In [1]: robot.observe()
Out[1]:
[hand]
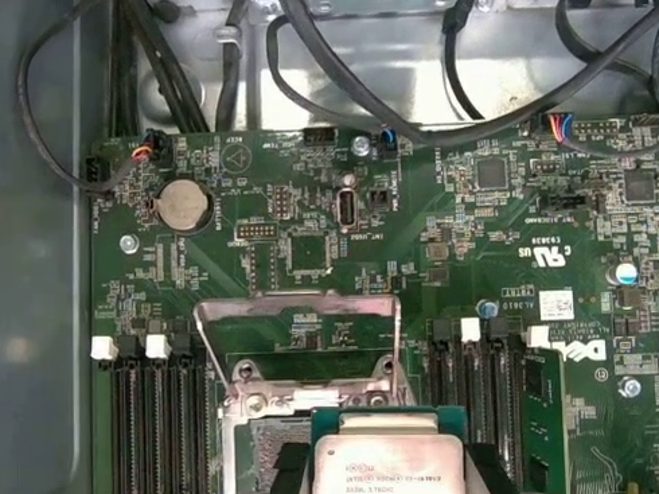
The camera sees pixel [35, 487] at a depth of 181 mm.
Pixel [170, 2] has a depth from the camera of 236 mm.
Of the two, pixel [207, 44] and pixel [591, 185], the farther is pixel [207, 44].
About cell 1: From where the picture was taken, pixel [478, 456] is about 138 mm away.
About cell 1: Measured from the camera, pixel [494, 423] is 198 mm away.
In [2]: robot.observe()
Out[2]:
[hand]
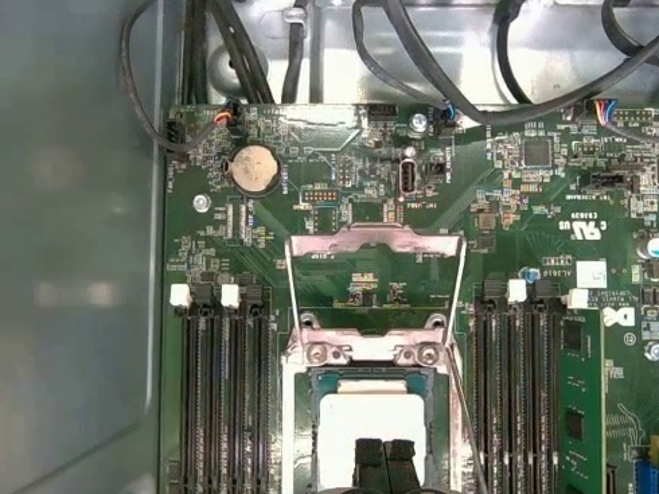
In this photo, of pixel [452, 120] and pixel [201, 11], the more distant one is pixel [201, 11].
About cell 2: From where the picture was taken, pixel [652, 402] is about 217 mm away.
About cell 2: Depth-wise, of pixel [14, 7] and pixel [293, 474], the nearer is pixel [14, 7].
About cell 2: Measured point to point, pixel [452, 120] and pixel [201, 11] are 131 mm apart.
